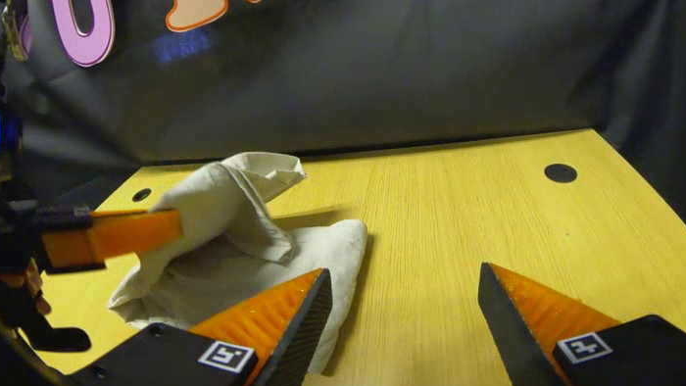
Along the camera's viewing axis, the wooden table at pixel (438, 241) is 14.6 in out.
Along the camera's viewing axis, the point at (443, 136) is 20.3 in out.
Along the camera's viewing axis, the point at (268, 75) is 18.6 in out.
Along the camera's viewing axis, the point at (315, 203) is 19.4 in out.
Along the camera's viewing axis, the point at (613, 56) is 13.7 in out.
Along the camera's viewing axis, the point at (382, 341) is 11.0 in out.
